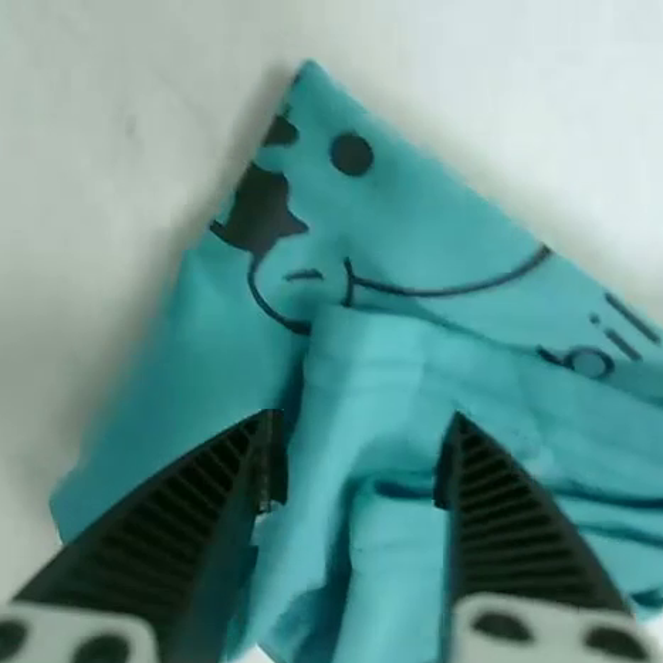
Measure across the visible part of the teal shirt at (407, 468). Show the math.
Real size: about 14.2 cm
Edge pixels: (267, 653), (567, 259)
Size in the image = sqrt((567 - 267)^2 + (653 - 259)^2) = 495 px
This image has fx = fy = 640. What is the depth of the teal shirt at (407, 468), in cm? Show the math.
Depth = focal length * real size / size in the image = 640 * 14.2 / 495 = 18.4 cm
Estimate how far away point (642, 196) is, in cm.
17.2
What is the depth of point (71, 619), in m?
0.07
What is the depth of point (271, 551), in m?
0.17
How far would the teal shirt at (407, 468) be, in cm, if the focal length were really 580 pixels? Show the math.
Depth = focal length * real size / size in the image = 580 * 14.2 / 495 = 16.6 cm
